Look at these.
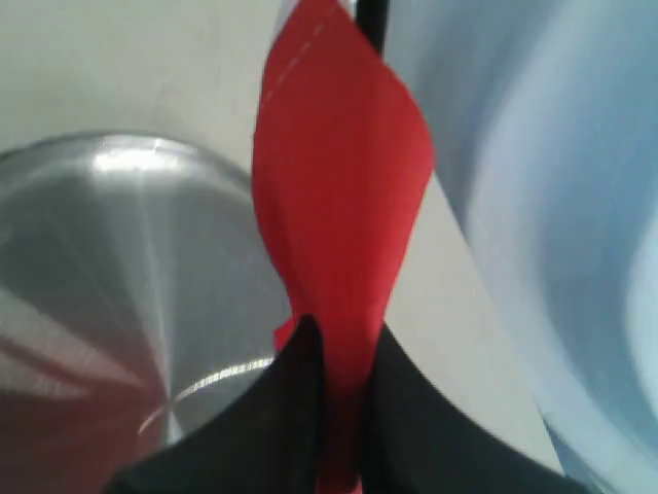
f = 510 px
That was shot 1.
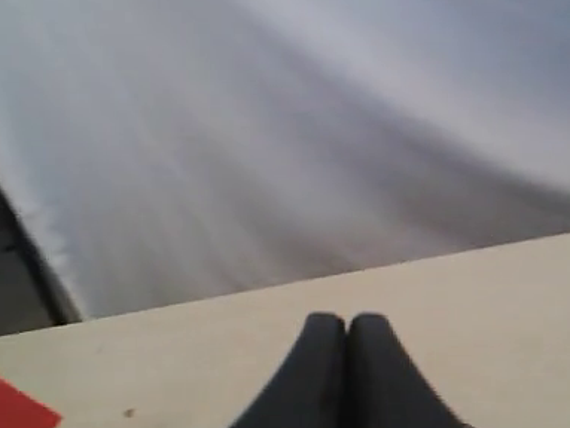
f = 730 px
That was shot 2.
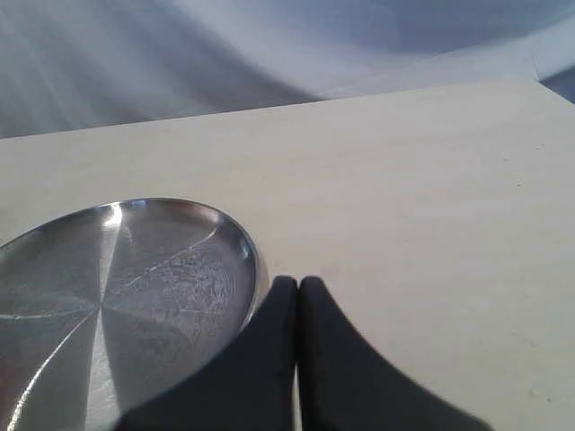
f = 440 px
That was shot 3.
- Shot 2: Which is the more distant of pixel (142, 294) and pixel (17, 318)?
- Pixel (17, 318) is further.
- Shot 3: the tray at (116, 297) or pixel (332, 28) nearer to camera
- Should be the tray at (116, 297).
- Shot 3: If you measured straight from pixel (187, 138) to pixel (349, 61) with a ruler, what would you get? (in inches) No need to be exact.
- roughly 25 inches
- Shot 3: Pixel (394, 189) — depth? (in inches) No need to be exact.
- It's about 18 inches away.
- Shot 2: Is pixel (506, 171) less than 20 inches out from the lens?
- No
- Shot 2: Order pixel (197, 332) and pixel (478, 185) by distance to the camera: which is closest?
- The nearer one is pixel (197, 332).
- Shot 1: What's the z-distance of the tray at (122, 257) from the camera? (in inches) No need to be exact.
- I'd estimate 9 inches.
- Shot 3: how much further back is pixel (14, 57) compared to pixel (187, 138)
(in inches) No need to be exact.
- Just about 17 inches.
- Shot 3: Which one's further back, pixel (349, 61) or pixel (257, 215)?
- I'd go with pixel (349, 61).
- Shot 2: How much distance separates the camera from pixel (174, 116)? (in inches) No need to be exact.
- Somewhere near 47 inches.
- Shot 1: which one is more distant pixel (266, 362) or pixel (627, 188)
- That's pixel (627, 188).
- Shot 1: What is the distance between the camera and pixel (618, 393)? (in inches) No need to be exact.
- 43 inches from the camera.
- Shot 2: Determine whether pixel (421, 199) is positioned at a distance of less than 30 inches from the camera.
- No
